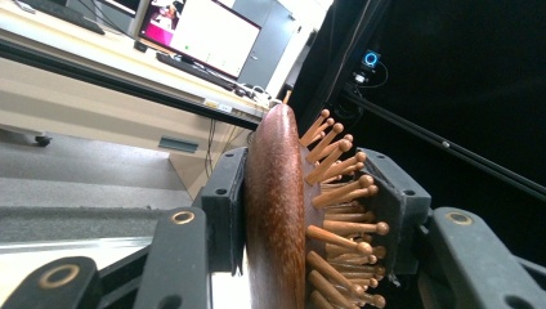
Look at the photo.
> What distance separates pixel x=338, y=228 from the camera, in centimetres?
About 8.9 cm.
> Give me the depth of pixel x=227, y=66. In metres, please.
About 1.734 m.
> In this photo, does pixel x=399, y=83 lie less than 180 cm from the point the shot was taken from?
Yes.
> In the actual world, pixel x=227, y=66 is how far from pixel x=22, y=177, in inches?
About 46.5 in.
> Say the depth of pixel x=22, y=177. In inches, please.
About 50.5 in.
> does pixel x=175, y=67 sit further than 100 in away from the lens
No.
